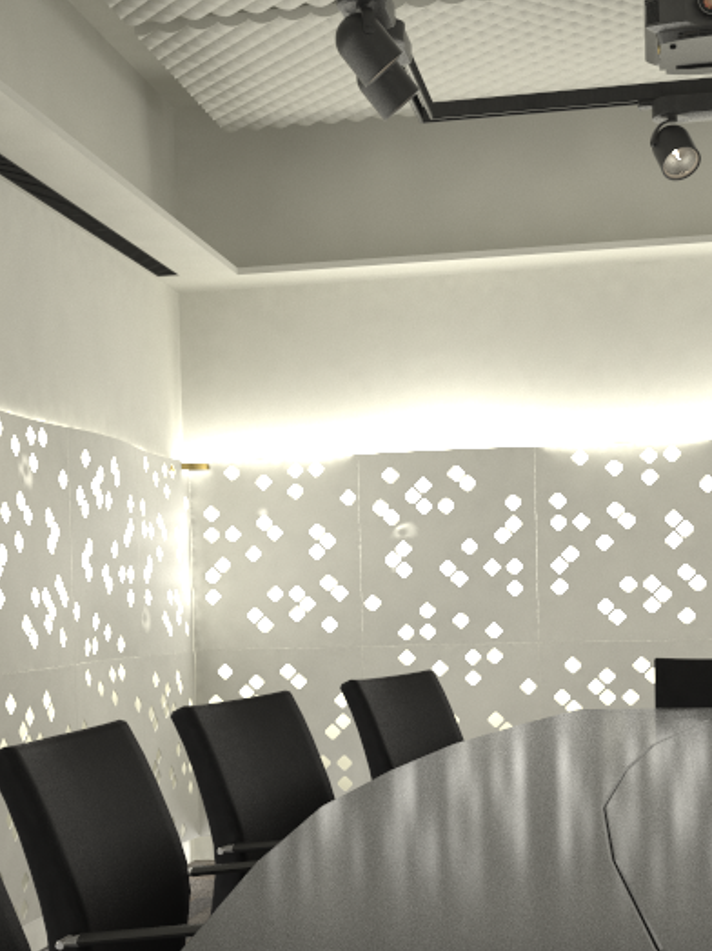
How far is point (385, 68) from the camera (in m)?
3.19
